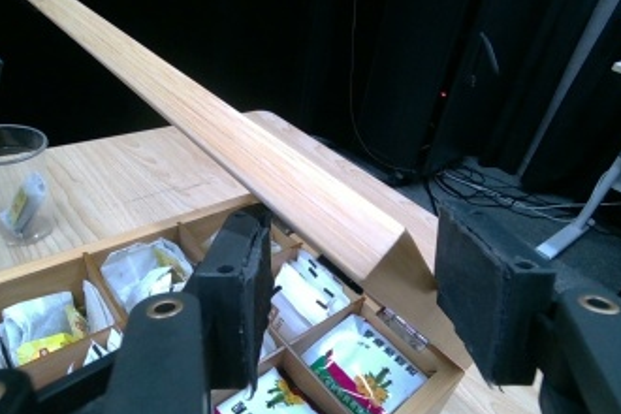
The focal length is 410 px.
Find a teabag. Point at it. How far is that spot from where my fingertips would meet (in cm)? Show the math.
Where the fingertips would meet: at (351, 226), depth: about 11.2 cm
Teabag: at (367, 375), depth: about 24.8 cm
Ahead = object depth - fingertip depth = 24.8 - 11.2 = 13.6 cm
Right of the fingertips: about 2.1 cm
Down from the fingertips: about 9.8 cm
Distance = sqrt(ahead^2 + right^2 + down^2) = sqrt(13.6^2 + 2.1^2 + 9.8^2) = 16.9 cm
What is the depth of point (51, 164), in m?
0.481
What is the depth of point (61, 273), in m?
0.273
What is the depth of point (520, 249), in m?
0.076
